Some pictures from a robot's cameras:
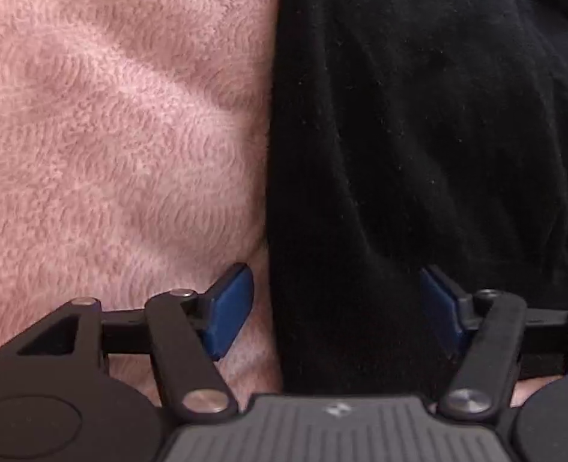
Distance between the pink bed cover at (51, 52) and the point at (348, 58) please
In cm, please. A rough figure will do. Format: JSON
{"answer_cm": 13}
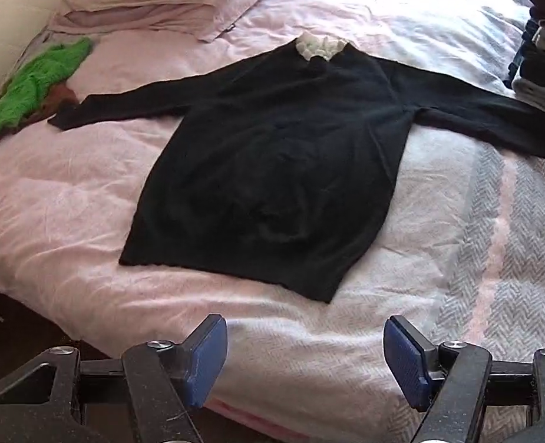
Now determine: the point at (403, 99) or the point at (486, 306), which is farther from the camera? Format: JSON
{"answer": "point at (403, 99)"}
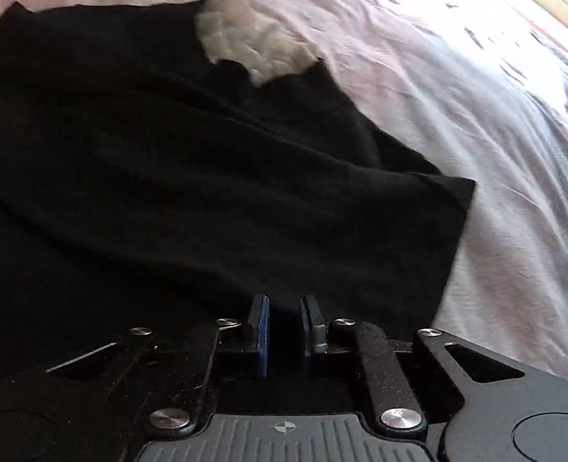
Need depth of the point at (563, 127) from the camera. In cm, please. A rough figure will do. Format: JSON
{"answer_cm": 46}
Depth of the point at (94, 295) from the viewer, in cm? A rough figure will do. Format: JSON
{"answer_cm": 17}
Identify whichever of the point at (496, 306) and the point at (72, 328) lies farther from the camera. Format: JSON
{"answer": "point at (496, 306)"}
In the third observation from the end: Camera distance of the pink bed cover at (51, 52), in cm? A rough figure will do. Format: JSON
{"answer_cm": 14}
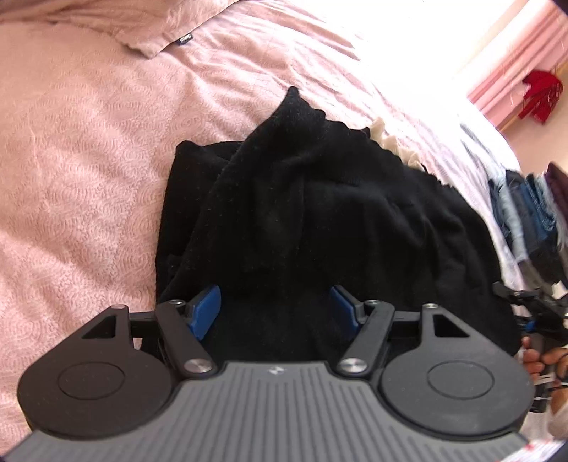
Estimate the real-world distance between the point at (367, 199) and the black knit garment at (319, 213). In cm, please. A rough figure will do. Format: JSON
{"answer_cm": 6}
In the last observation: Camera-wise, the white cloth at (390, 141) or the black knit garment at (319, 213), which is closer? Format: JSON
{"answer": "black knit garment"}
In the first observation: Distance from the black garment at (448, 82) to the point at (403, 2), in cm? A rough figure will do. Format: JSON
{"answer_cm": 5}
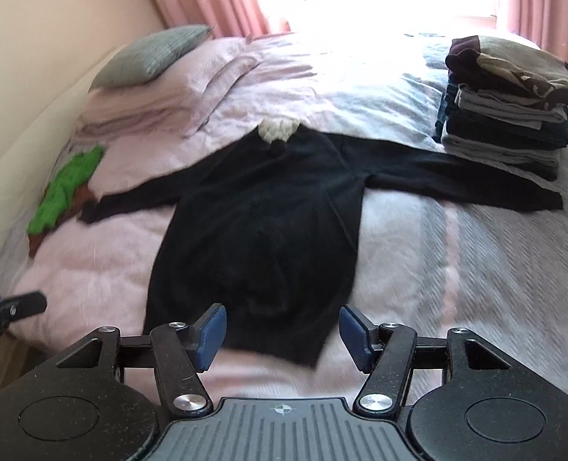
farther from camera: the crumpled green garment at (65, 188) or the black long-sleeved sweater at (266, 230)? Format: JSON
{"answer": "crumpled green garment"}
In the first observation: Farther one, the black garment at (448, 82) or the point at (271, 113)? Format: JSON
{"answer": "black garment at (448, 82)"}
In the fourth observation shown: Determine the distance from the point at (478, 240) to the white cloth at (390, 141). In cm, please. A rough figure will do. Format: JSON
{"answer_cm": 20}
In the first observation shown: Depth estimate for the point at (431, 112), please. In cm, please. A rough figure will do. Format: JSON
{"answer_cm": 21}
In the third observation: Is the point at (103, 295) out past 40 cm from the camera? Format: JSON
{"answer": false}
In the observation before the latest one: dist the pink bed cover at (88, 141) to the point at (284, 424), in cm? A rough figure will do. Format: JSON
{"answer_cm": 23}
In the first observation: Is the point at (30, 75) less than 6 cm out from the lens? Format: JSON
{"answer": false}
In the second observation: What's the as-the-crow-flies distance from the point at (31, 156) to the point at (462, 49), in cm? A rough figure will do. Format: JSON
{"answer_cm": 96}
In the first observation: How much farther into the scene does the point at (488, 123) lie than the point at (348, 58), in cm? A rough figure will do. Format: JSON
{"answer_cm": 4}
